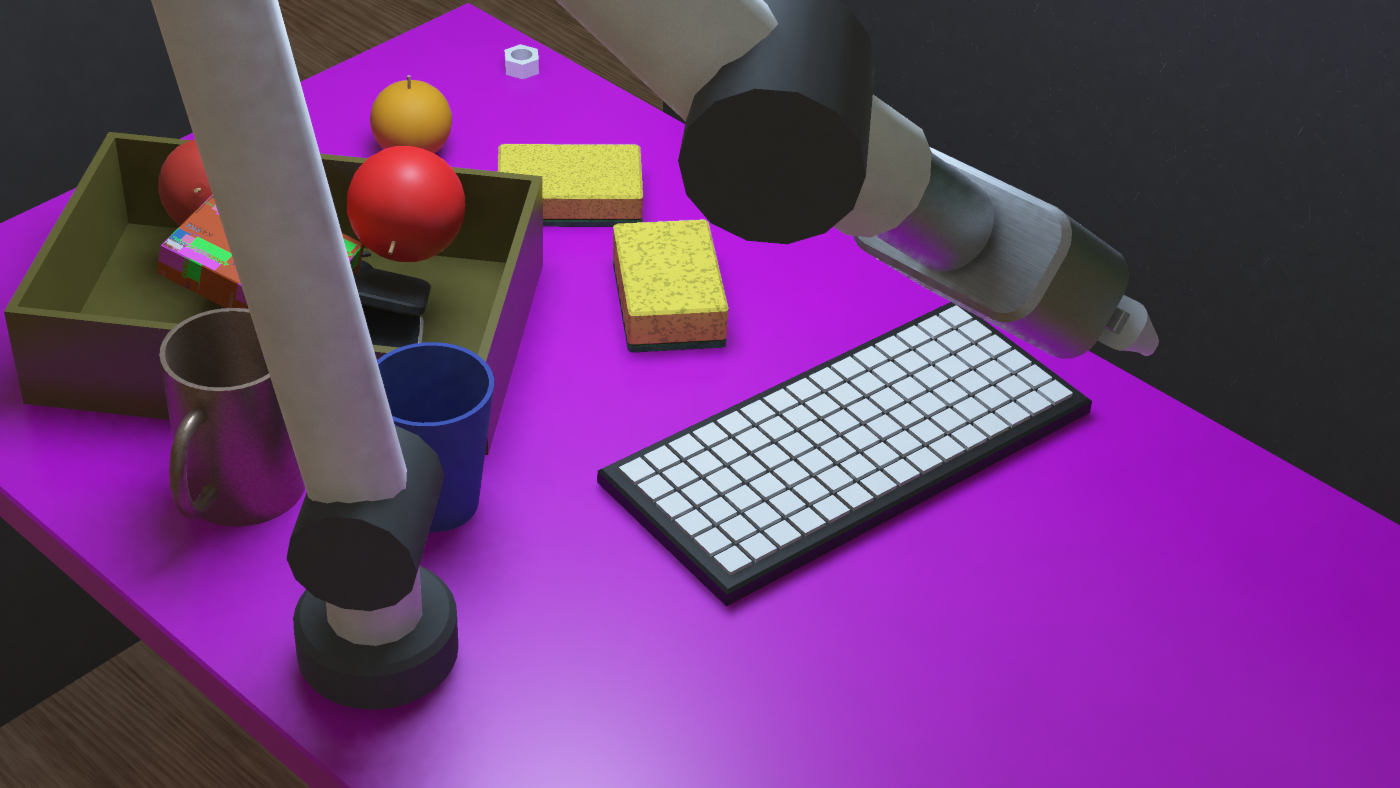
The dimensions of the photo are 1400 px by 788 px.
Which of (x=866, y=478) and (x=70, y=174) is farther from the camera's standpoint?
(x=70, y=174)

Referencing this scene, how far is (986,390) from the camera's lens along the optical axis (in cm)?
141.6

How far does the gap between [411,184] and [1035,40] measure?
0.575 meters

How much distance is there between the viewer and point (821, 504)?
1329 millimetres

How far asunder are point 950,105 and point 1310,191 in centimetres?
33.3

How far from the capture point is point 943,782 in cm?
119.0

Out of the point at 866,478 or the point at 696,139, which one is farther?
the point at 866,478

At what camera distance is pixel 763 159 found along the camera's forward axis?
2.639 ft

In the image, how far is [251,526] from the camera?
1.319 meters

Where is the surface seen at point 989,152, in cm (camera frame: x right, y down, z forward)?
(23.9, -19.9, 181.0)

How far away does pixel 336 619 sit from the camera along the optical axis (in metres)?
1.199

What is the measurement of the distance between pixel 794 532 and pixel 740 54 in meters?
0.545

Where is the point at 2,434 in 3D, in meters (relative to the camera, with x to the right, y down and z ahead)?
(-0.437, 0.025, 1.372)

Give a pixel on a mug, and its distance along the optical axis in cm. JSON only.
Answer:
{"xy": [226, 425], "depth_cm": 126.6}

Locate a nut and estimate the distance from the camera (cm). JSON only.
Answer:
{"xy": [521, 61], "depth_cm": 170.0}

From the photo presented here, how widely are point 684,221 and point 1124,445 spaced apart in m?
0.339

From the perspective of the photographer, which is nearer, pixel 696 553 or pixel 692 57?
pixel 692 57

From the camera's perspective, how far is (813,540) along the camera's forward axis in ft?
4.295

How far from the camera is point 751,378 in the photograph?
4.733 ft
